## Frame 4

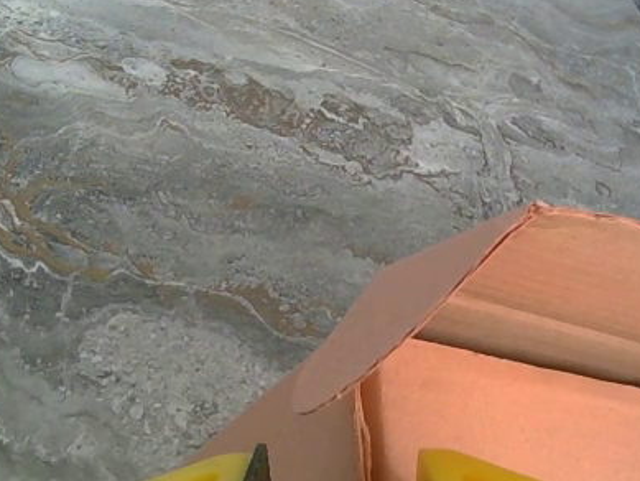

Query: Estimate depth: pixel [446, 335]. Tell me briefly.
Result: About 125 mm from the camera.
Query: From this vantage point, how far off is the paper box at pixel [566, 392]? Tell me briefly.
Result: 124 mm from the camera.
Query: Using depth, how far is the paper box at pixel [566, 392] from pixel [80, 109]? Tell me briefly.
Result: Roughly 184 mm in a straight line.
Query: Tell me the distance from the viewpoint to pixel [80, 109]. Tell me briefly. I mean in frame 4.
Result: That's 227 mm.
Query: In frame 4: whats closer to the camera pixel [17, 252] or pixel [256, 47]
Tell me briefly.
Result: Pixel [17, 252] is closer.
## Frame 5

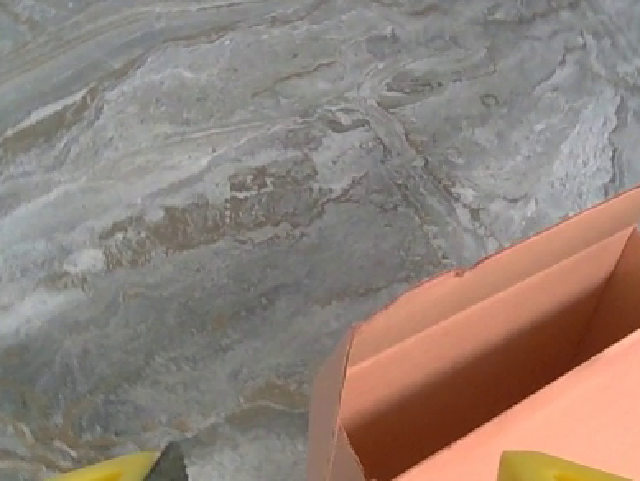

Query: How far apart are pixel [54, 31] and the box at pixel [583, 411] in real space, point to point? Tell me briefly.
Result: Estimated: 336 mm.
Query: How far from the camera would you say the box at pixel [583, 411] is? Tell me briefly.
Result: About 179 mm.
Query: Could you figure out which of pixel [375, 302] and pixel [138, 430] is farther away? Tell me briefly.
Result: The farther one is pixel [375, 302].
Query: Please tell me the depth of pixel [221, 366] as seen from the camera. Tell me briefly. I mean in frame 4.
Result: I'd say 203 mm.
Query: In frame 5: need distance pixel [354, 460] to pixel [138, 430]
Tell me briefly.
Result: approx 121 mm
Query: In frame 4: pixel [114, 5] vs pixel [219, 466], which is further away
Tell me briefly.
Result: Pixel [114, 5], I'd say.
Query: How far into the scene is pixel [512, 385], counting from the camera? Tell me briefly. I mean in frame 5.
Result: That's 249 mm.
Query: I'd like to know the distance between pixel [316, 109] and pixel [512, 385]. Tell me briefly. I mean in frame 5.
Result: Looks like 198 mm.
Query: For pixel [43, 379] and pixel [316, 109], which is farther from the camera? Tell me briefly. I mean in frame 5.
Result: Pixel [316, 109] is further.
